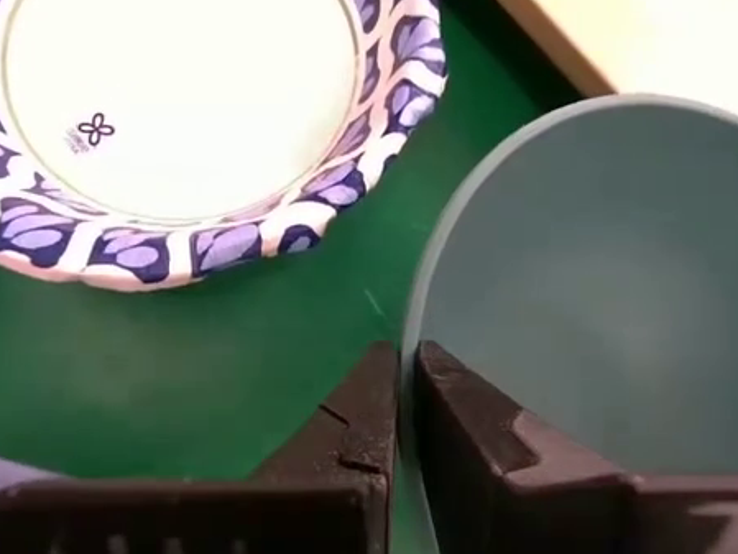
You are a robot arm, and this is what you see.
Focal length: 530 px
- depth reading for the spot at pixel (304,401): 7.0 in
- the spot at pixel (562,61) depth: 7.1 in
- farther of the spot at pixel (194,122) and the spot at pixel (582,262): the spot at pixel (194,122)
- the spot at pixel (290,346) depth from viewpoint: 7.2 in
